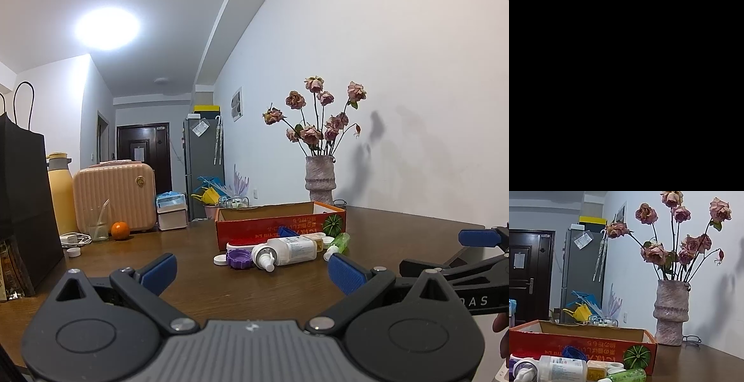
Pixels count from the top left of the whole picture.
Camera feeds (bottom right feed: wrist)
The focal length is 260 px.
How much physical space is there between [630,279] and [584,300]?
0.917 meters

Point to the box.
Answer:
[581,342]

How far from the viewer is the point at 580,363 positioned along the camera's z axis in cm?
41.3

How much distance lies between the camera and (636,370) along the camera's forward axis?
1.469 feet

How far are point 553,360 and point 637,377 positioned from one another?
0.497 feet

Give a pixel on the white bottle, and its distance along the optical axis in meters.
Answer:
[562,372], 0.381 meters

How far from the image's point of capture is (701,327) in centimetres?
108.8

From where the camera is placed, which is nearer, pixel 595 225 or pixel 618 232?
pixel 618 232

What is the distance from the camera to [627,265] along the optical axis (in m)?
2.429

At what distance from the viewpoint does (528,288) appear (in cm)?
486.5

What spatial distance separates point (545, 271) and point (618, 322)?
116.66 inches

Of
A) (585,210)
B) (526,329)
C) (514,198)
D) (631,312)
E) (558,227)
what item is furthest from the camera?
(558,227)

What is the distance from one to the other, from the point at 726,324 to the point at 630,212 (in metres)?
1.788

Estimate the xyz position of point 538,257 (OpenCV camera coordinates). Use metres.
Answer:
(-1.743, -0.623, 4.945)

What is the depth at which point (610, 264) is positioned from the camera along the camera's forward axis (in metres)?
3.182

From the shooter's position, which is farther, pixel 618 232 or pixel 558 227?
pixel 558 227

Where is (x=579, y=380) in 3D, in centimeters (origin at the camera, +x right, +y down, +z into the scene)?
(-7.6, 15.1, 38.8)

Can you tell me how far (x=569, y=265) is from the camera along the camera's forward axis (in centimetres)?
339.2

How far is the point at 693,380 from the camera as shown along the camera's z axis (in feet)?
1.671
